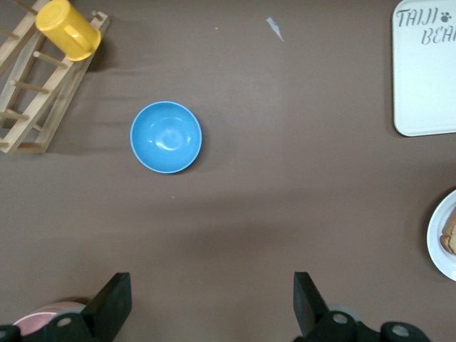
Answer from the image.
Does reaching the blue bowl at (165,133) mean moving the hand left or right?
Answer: Left
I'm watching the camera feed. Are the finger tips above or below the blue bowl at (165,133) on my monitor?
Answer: Below
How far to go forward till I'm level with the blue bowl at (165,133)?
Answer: 15.7in
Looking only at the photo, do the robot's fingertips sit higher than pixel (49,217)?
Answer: No
